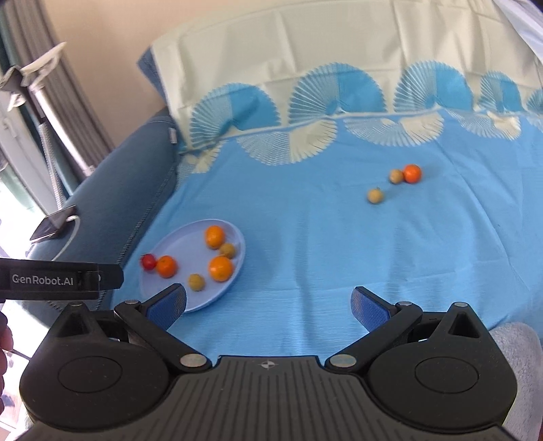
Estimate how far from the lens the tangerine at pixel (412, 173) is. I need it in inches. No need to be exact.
15 in.

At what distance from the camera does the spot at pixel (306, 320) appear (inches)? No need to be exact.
11 in.

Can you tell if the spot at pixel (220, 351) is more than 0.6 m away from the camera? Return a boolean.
False

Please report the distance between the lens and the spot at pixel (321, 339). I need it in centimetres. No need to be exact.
27 cm.

